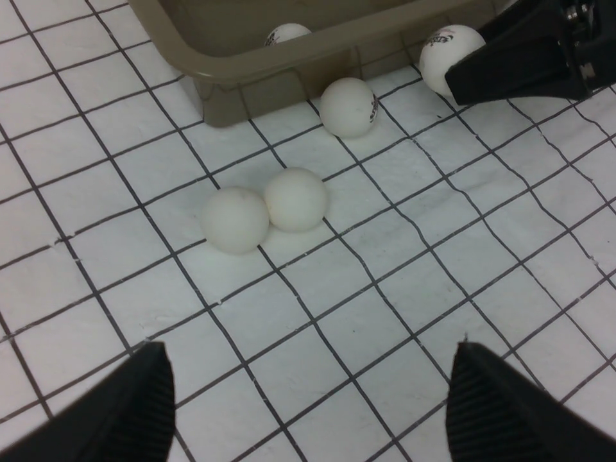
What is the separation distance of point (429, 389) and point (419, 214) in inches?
4.57

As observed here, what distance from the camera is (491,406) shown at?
0.096 meters

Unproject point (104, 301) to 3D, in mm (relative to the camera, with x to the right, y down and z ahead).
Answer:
(-113, 39, 321)

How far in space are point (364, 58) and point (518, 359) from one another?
0.715ft

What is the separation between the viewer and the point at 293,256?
13.94 inches

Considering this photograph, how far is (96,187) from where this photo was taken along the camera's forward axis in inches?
13.90

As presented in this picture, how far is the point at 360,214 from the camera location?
378 millimetres

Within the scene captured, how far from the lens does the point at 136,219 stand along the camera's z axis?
348 mm

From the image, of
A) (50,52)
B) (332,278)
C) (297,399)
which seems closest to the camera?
(297,399)

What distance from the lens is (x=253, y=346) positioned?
0.323 m

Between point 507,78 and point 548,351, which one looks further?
point 548,351

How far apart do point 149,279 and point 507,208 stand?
243 millimetres

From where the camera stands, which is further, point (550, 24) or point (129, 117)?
point (129, 117)

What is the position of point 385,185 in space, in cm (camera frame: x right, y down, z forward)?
(5.3, -3.1, 39.3)

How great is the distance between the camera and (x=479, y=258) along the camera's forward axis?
0.378m

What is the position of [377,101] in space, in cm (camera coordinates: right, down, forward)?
(4.8, -8.9, 40.2)

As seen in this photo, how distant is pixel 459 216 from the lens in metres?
0.391

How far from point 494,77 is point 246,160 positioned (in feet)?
0.526

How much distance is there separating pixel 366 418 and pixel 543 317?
0.135 m

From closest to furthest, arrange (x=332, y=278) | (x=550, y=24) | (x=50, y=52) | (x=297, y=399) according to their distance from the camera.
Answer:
(x=550, y=24)
(x=297, y=399)
(x=332, y=278)
(x=50, y=52)

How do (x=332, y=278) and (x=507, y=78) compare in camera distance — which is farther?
(x=332, y=278)

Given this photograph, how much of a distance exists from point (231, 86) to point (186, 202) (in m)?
0.076

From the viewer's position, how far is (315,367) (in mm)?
324
